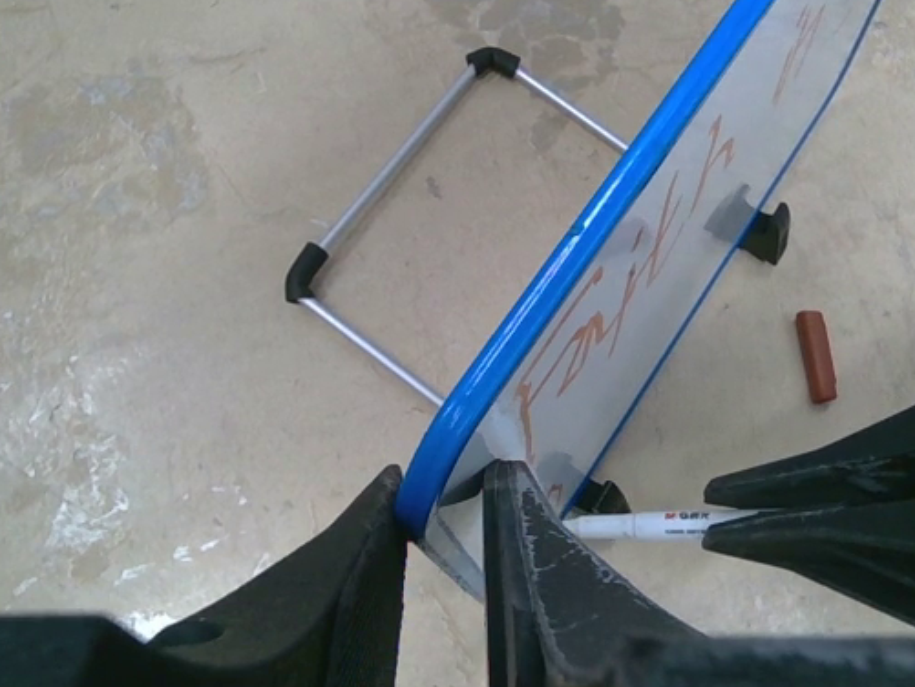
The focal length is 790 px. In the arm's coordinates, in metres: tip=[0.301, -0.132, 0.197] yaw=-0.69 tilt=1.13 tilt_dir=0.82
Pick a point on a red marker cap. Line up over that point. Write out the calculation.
Red marker cap: at (815, 355)
Spot straight below the gripper: (457, 473)
Gap right in the image ≈ 0.179 m
Gap up in the image ≈ 0.077 m
Image right, in the arm's axes = (cos(yaw), sin(yaw)) = (cos(-0.69), sin(-0.69)) = (0.771, -0.637)
Image up, in the arm's axes = (-sin(yaw), cos(yaw)) = (0.637, 0.771)
Move = gap right × image right + gap up × image up = 0.179 × (0.771, -0.637) + 0.077 × (0.637, 0.771) = (0.187, -0.055) m
New position = tip + move = (0.301, -0.132) + (0.187, -0.055) = (0.488, -0.187) m
Length of the move = √(0.187² + (-0.055)²) = 0.195 m
Lined up before the move (within 0.02 m)? 0.195 ≥ 0.02, so no
